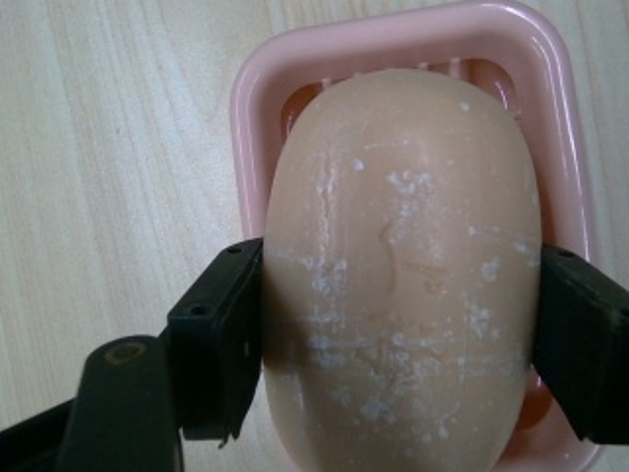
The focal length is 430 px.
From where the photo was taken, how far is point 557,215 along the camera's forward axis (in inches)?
3.89

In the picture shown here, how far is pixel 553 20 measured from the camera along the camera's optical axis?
125 mm

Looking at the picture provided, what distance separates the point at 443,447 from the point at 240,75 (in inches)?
3.66

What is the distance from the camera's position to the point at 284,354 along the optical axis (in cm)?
7.6

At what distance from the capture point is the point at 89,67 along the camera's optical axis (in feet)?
0.497

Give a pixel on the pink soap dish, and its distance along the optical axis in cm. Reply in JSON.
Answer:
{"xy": [256, 89], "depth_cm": 10.7}

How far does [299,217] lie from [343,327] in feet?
0.064

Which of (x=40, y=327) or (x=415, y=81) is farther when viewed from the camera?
(x=40, y=327)

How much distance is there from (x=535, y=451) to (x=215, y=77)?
5.66 inches

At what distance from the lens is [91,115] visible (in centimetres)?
15.2

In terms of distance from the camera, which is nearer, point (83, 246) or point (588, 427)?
point (588, 427)

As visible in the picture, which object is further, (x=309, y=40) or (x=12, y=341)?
(x=12, y=341)

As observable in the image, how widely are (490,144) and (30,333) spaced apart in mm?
164

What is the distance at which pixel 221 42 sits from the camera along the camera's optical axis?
0.470ft

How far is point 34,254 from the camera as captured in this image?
6.19 inches

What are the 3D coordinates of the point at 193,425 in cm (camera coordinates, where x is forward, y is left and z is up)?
(6.8, 1.9, -3.0)

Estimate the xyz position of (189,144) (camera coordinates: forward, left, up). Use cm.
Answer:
(14.6, 4.1, 3.0)

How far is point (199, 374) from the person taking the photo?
0.066 metres
